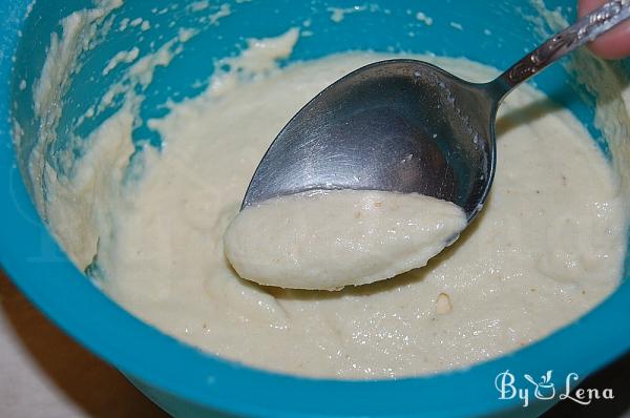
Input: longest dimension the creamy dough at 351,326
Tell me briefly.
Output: around 134 millimeters
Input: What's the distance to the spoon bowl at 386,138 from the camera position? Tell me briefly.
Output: 274 millimeters, roughly.
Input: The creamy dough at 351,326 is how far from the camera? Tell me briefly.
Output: Approximately 264 millimeters.
